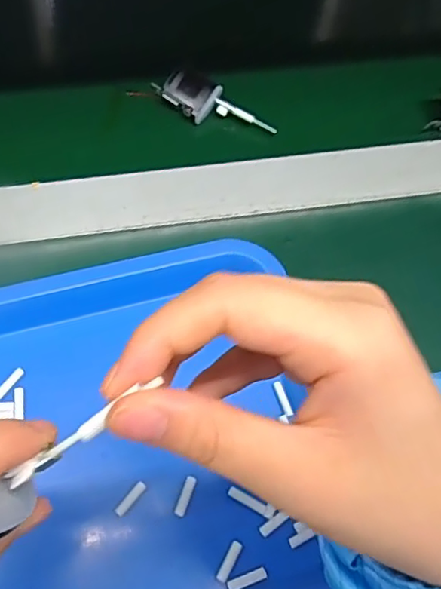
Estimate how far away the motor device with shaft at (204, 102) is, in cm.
48.1
